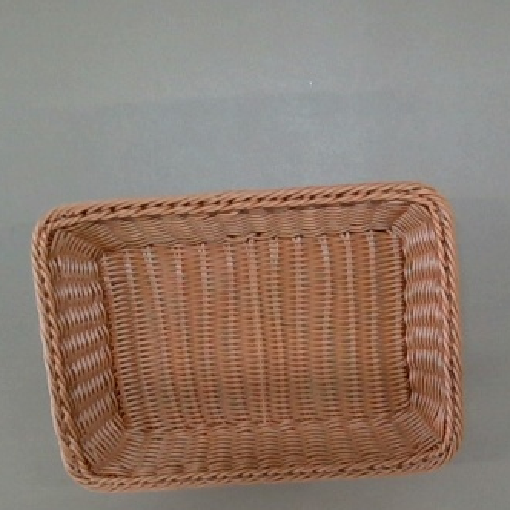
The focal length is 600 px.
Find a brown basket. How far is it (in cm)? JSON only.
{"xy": [238, 337], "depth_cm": 54.7}
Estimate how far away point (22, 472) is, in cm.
57.1
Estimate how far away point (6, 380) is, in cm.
55.8
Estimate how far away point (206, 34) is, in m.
0.516
